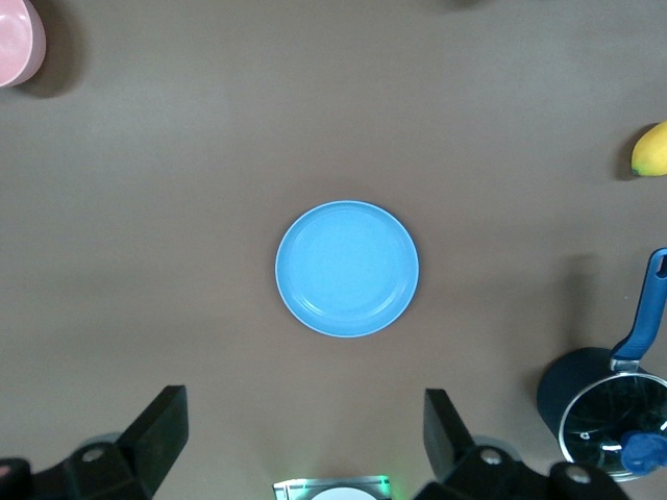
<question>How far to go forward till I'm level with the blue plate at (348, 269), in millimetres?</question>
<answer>409 mm</answer>
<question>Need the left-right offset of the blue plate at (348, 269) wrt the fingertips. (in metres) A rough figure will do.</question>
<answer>0.03 m right</answer>
